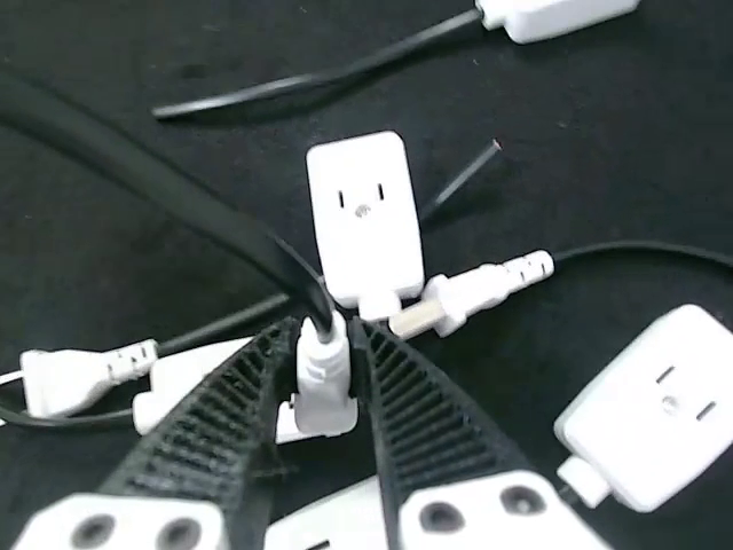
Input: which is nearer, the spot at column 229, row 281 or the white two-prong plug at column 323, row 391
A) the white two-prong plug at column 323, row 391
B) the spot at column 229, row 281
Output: A
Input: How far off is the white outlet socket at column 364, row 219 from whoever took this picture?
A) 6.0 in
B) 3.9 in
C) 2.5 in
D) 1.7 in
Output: A
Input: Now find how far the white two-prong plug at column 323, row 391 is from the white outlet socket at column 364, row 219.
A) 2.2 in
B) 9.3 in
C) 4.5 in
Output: A
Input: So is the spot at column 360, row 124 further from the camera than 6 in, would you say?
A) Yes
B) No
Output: A
